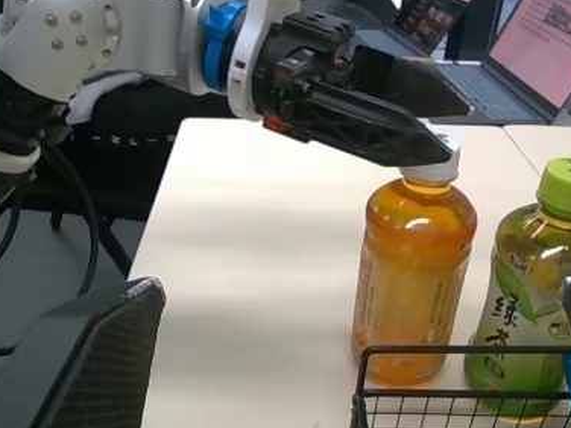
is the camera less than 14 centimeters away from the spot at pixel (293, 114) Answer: No
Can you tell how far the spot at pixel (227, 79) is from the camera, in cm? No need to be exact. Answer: Roughly 32 centimeters
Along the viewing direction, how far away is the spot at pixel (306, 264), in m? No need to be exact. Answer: Roughly 0.47 meters
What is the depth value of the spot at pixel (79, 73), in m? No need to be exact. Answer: Roughly 0.32 meters
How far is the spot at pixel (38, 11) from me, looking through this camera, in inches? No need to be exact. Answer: Roughly 12 inches
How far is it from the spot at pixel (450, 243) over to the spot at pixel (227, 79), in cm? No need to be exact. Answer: Roughly 15 centimeters
